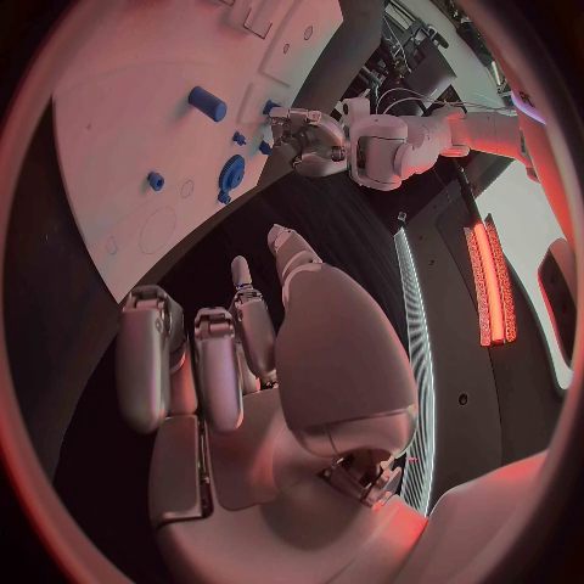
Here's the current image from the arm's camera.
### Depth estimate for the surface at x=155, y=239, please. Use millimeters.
177 millimeters

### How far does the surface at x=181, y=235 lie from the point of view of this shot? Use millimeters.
237 millimeters

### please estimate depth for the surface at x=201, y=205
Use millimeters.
241 millimeters

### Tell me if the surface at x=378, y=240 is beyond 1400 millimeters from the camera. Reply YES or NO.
YES

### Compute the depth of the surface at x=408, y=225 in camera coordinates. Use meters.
2.399 meters

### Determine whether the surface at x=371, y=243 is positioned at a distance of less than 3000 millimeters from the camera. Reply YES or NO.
YES

